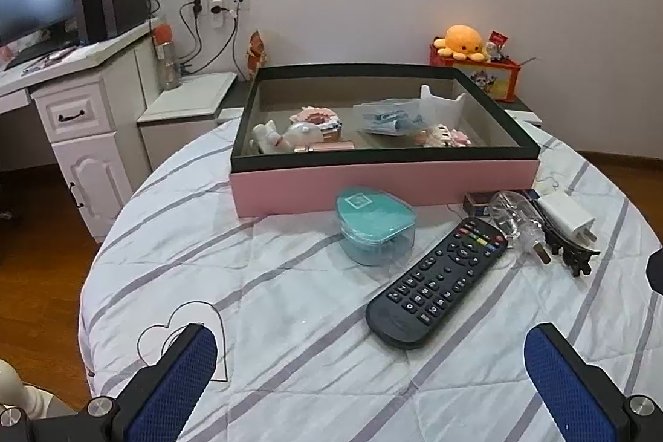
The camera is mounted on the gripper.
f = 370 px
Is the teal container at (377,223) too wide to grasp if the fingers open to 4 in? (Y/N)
N

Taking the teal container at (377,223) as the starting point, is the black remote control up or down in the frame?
Down

